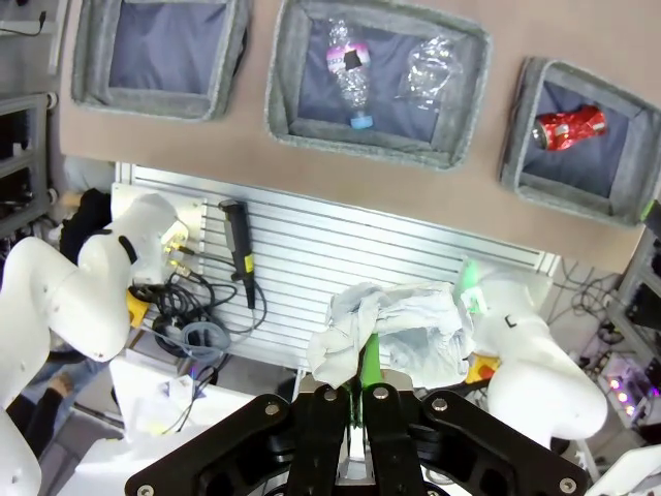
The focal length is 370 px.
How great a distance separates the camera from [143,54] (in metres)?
0.51

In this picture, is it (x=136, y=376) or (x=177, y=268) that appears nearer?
(x=177, y=268)

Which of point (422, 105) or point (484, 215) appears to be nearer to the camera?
point (422, 105)

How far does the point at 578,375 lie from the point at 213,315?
814 mm

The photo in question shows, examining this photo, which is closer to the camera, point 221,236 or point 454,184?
point 454,184

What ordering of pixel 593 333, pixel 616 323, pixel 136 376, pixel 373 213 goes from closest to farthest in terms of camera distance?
pixel 373 213 < pixel 136 376 < pixel 616 323 < pixel 593 333

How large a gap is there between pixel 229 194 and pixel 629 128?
80.8cm

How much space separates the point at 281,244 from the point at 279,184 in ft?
0.77

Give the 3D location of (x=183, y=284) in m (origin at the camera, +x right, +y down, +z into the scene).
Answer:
(-0.372, 0.076, 0.869)

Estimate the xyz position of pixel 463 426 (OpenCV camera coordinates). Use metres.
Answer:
(0.036, 0.048, 0.093)

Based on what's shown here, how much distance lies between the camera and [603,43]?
0.45 meters

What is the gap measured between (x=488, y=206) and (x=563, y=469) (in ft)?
1.89

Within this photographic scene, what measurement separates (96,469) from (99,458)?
0.04 m

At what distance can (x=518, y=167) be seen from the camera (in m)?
0.48

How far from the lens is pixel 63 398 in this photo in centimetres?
83.5

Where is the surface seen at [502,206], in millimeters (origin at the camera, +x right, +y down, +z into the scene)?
(285, -81, 592)

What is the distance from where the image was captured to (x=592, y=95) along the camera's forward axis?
480 mm

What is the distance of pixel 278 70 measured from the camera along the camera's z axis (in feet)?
1.57

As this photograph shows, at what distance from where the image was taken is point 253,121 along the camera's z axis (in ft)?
1.85

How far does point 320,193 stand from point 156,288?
547mm

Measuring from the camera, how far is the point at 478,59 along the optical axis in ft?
1.47

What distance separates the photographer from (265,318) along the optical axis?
90.3cm

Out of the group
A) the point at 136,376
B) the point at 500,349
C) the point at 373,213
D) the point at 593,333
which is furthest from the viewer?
the point at 593,333
